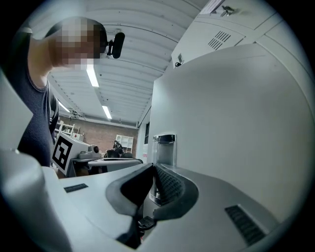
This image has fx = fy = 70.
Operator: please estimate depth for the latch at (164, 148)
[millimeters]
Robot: The depth is 114 millimeters.
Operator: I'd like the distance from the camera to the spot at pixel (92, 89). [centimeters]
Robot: 183.4 centimeters or so.
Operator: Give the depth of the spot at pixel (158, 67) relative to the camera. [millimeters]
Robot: It's roughly 1426 millimeters from the lens.
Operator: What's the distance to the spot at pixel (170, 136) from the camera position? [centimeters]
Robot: That's 11.4 centimeters.
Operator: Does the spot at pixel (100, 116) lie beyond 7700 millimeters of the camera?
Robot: no
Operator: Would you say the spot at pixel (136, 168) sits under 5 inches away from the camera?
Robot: yes
